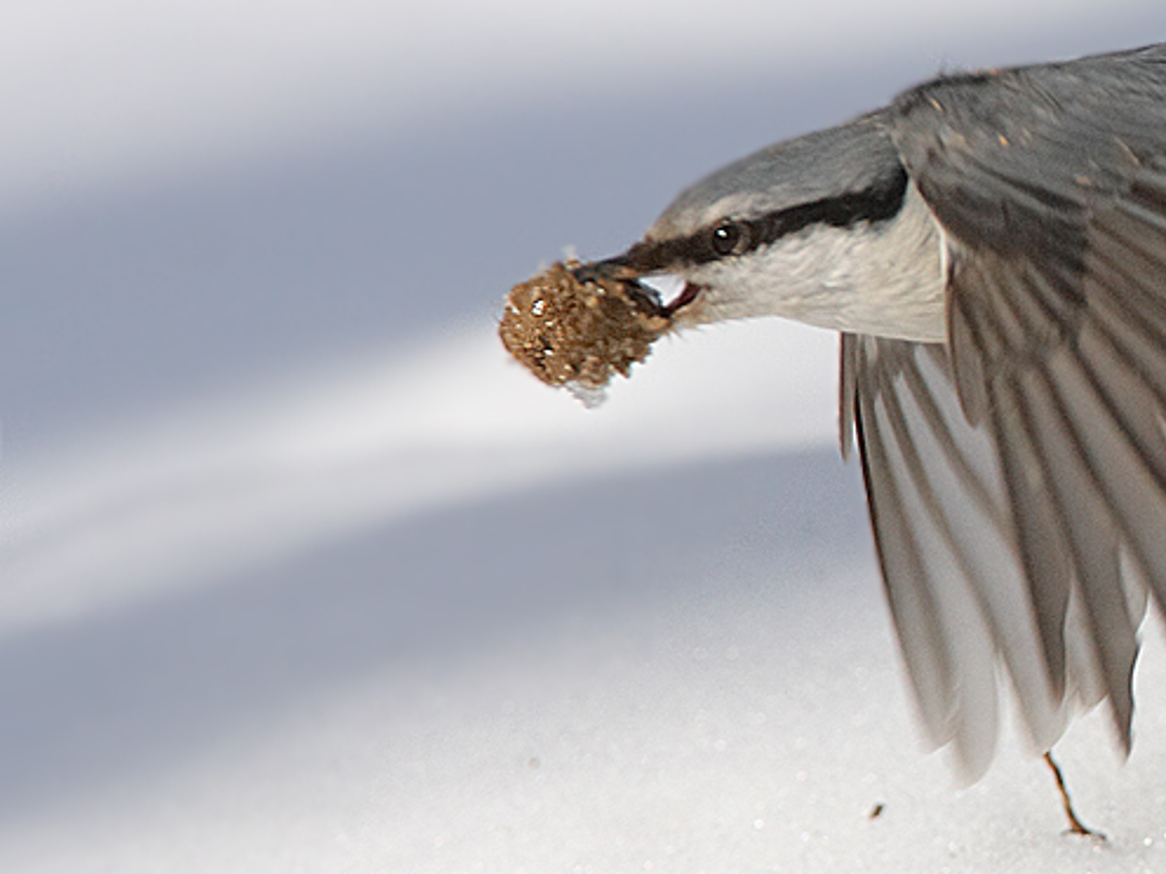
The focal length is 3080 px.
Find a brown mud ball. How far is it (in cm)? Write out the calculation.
Position in the image: (581, 325)
Endpoints: (497, 332), (668, 318)
Size in pixels = √((668 − 497)² + (332 − 318)²) = 172 px
Physical size ≈ 2.2 cm
Distance = focal length × physical size ÷ size in pixels = 3080 × 2.2 ÷ 172 = 39.4 cm
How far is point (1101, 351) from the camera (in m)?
0.357
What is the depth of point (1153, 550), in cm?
35.0
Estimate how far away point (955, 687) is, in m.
0.404
